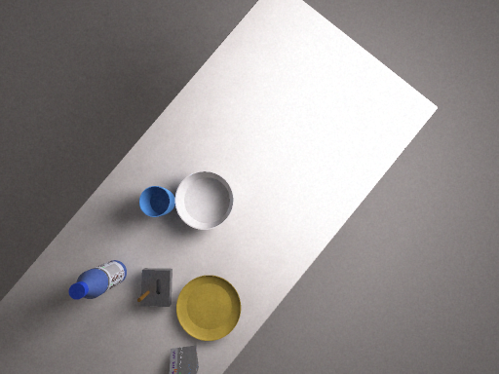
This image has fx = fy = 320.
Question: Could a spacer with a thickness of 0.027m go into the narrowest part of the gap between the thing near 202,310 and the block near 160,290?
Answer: no

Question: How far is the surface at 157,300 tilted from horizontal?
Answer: 0°

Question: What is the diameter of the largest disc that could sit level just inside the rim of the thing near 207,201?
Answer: 0.129m

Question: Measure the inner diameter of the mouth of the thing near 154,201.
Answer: 0.065m

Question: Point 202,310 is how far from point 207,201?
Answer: 0.255m

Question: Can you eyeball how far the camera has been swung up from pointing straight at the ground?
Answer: 3°

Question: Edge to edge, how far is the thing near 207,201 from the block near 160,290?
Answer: 0.115m

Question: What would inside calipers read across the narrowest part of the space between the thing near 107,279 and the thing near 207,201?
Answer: 0.180m

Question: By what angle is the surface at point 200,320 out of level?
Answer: 0°

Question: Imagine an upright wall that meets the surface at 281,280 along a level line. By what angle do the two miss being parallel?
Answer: 90°

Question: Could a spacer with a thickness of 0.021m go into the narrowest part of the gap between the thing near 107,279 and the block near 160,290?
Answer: yes

